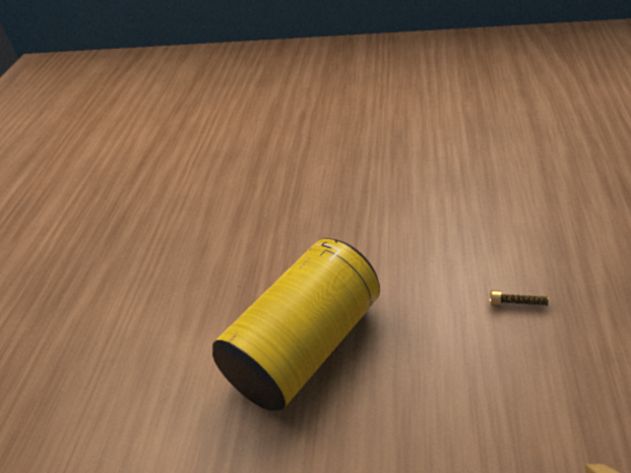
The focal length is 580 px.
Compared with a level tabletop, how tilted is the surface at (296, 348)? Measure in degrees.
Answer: 52 deg
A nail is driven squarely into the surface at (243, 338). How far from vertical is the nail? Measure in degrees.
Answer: 4 deg
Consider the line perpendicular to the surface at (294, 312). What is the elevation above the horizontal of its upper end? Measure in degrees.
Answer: 69 deg
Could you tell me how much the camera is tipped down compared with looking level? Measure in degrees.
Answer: 43 deg
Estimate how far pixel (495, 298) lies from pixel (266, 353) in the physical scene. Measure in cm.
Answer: 19 centimetres
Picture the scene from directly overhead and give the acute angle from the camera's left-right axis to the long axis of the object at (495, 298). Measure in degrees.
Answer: 12 deg
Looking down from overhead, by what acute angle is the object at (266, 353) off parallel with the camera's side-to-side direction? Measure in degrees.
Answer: 51 deg
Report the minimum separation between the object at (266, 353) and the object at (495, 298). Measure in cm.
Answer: 9 centimetres
